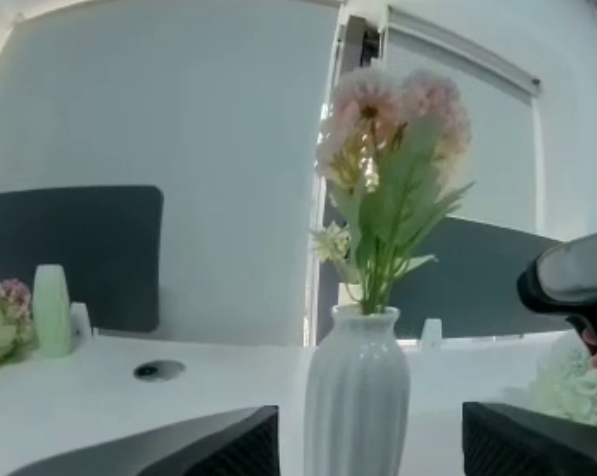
<question>Any idea how far pixel (559, 152) is from pixel (252, 231)? (Unit: cm) Round it. Answer in JSON.</question>
<answer>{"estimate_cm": 107}</answer>
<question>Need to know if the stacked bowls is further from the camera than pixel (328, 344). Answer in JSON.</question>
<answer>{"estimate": null}</answer>
<question>I want the one farther from the camera, pixel (211, 318) or the white ribbed vase. Answer in JSON.</question>
<answer>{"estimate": "pixel (211, 318)"}</answer>
